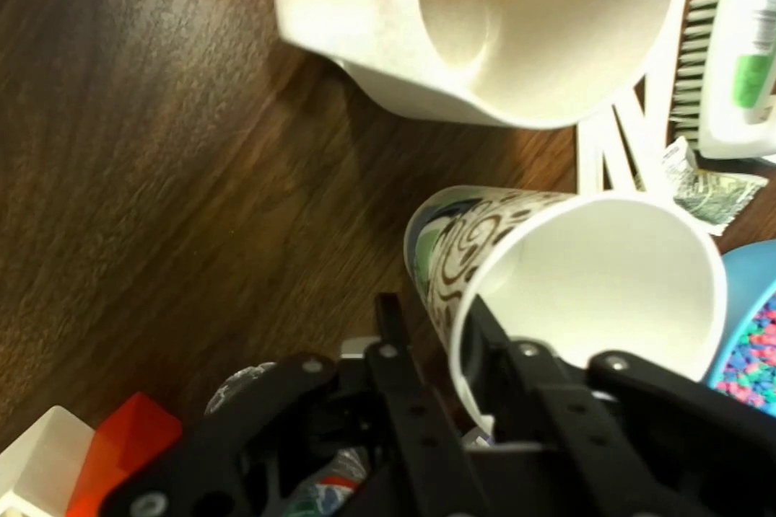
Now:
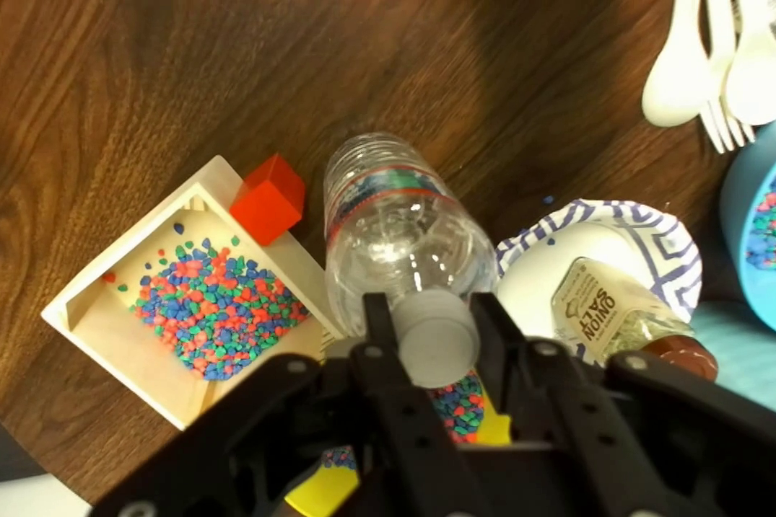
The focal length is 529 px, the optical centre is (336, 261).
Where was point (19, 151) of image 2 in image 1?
out of view
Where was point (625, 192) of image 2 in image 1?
hidden
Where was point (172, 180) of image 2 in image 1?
out of view
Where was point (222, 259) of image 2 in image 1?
out of view
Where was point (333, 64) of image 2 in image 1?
[202, 280]
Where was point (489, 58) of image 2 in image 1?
[390, 254]
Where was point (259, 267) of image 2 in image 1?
out of view
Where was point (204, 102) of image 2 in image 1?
[29, 343]
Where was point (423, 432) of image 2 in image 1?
on the gripper
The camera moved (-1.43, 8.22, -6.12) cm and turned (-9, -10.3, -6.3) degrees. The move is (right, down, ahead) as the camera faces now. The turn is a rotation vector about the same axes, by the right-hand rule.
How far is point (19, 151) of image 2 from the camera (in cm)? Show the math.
Same point in image 1: out of view, so can't triangulate
Depth ≈ 33.6 cm
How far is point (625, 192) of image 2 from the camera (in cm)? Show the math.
Same point in image 1: hidden, so can't triangulate
Depth ≈ 35.6 cm
